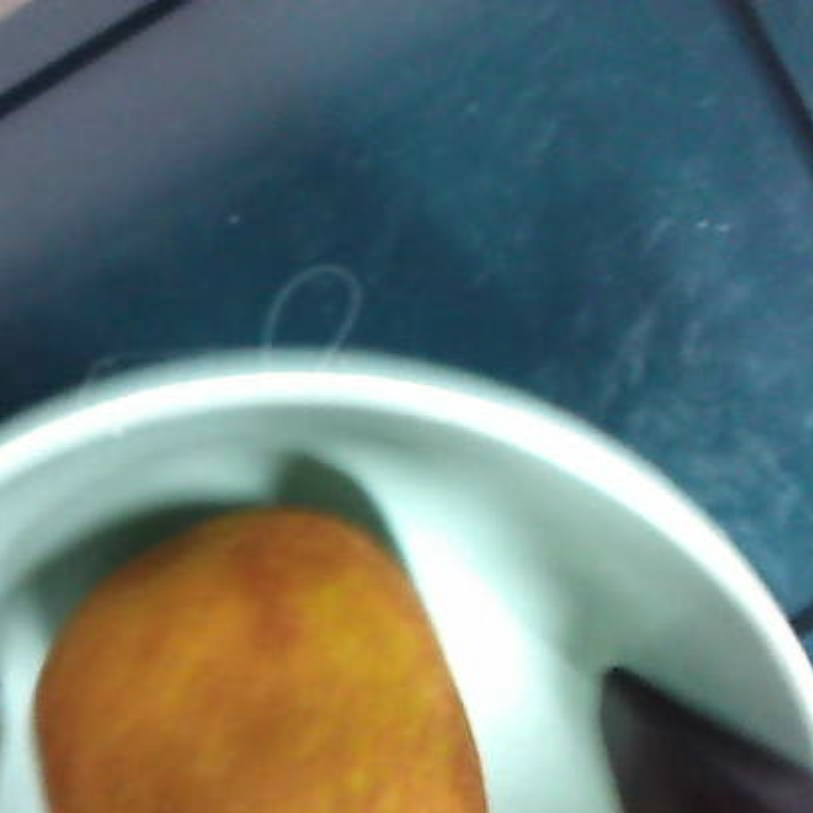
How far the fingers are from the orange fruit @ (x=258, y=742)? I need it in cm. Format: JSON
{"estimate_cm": 2}
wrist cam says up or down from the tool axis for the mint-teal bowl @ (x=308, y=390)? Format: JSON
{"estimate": "up"}
